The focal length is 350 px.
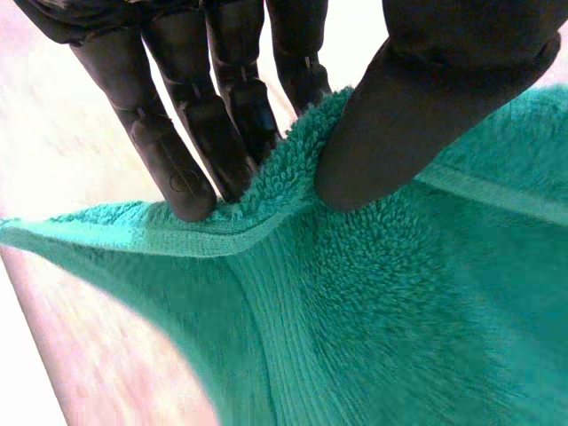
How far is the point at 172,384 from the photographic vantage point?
1.749ft

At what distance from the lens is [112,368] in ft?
1.774

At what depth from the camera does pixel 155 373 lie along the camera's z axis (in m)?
0.538

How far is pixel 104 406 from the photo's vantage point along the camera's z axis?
527 mm

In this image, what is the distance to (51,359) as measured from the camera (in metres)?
0.567

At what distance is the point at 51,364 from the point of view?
564 mm

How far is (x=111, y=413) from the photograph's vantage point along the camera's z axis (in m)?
0.524

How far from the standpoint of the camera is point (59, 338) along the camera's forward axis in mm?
572
